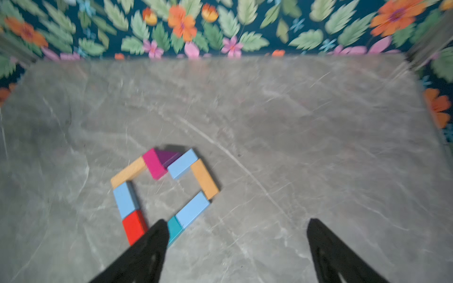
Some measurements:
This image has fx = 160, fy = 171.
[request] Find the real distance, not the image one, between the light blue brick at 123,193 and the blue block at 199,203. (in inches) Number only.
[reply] 6.3
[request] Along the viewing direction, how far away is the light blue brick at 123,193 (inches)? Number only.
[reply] 12.6
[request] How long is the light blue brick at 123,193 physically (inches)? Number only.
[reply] 2.4
